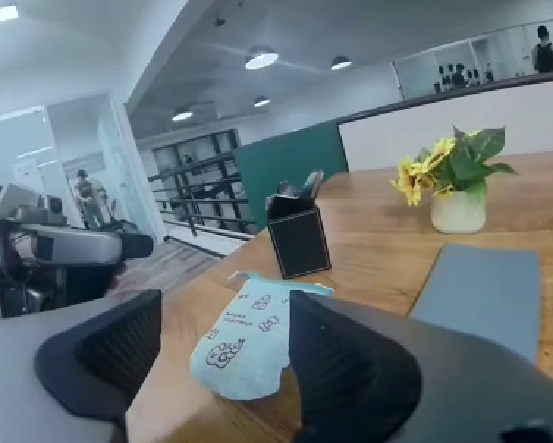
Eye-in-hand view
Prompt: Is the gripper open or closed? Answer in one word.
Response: Open

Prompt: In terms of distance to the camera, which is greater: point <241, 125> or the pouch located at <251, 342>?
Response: point <241, 125>

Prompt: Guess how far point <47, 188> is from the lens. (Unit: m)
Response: 1.70

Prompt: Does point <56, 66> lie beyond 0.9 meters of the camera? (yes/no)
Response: Yes

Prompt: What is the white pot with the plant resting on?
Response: The wooden table.

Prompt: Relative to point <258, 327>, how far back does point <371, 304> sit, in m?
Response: 0.06

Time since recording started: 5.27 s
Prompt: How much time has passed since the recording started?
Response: 5.27 s have passed since the recording started.

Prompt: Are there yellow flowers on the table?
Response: Yes, in a pot.

